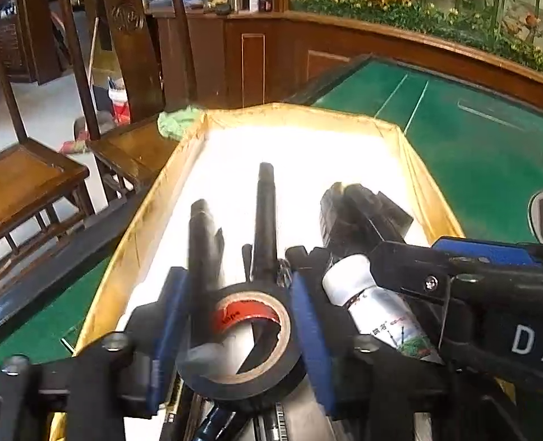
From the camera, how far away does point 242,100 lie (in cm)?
149.3

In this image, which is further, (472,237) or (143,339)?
(472,237)

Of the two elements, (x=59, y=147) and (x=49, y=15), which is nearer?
(x=59, y=147)

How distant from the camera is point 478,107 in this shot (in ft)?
1.61

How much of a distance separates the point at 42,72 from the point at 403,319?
3726 millimetres

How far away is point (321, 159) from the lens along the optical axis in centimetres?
29.5

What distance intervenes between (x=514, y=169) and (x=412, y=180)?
212 millimetres

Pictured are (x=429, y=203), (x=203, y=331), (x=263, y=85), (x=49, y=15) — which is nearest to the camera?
(x=203, y=331)

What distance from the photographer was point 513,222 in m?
0.27

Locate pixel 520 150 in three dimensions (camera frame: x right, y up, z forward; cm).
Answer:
(35.4, 8.7, 38.5)

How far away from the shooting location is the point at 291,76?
1.42 metres

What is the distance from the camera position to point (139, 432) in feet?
0.42

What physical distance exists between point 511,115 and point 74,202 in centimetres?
100.5

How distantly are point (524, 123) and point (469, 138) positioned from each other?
0.644 feet

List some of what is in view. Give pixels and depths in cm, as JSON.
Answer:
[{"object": "gold-edged tray", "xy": [148, 206], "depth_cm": 19.9}, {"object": "black tape roll", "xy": [239, 341], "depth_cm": 16.3}]

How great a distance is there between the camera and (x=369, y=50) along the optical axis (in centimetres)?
118.7

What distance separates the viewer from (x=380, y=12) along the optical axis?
1107 millimetres

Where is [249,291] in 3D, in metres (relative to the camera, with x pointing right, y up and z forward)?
(-0.010, -0.033, 0.156)
